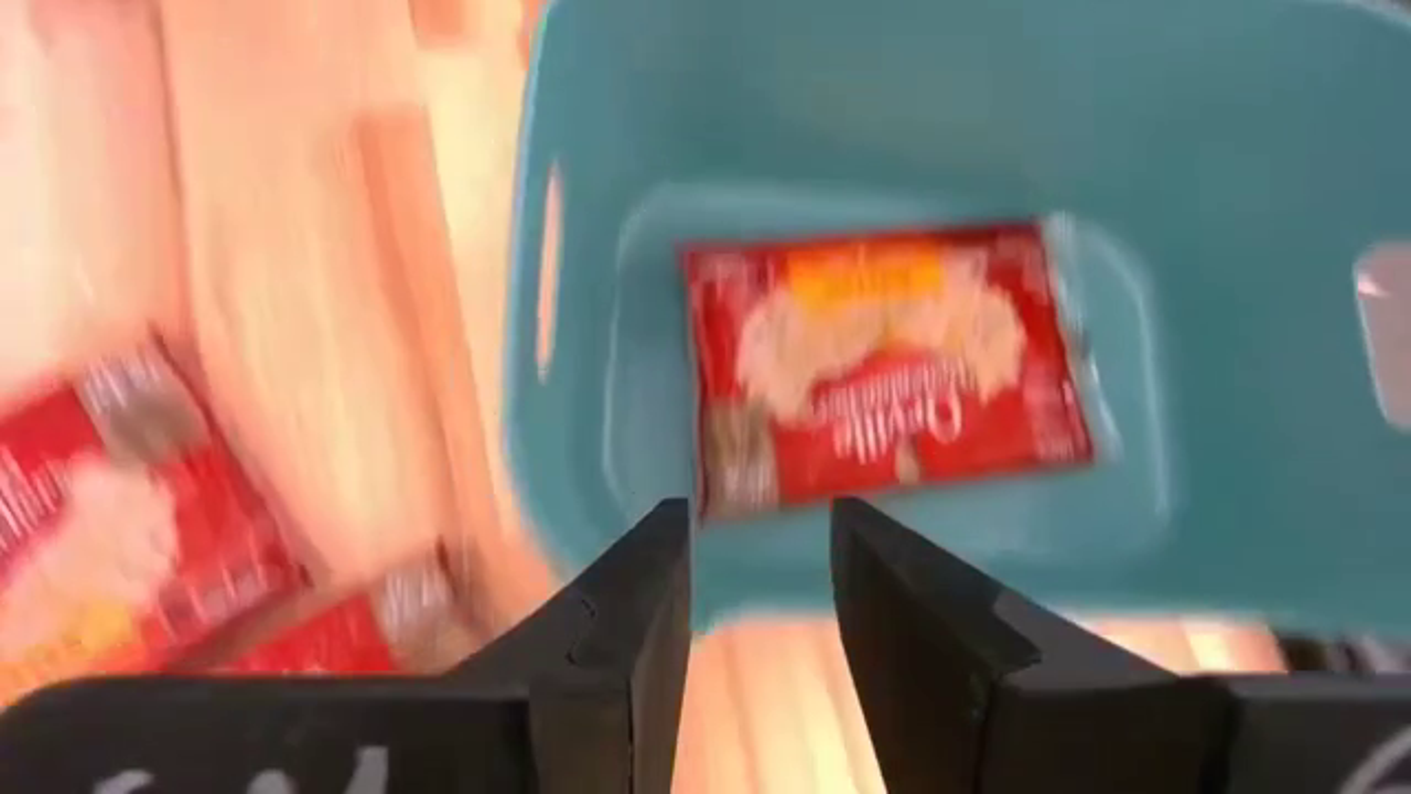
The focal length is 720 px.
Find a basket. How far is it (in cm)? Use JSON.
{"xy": [1198, 122], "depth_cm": 25.6}
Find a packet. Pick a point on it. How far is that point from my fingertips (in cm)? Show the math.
Where the fingertips would meet: pixel (772, 520), depth ≈ 10.9 cm
Packet: pixel (885, 367), depth ≈ 27.6 cm
Ahead = object depth - fingertip depth = 27.6 - 10.9 = 16.7 cm
Right of the fingertips ≈ 6.0 cm
Down from the fingertips ≈ -3.1 cm
Total distance = √(ahead² + right² + down²) = √(16.7² + 6.0² + (-3.1)²) = 18.0 cm
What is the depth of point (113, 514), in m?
0.23
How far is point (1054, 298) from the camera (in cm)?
29.1
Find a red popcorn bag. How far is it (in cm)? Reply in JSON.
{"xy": [144, 552], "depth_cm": 22.9}
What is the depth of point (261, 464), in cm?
24.6
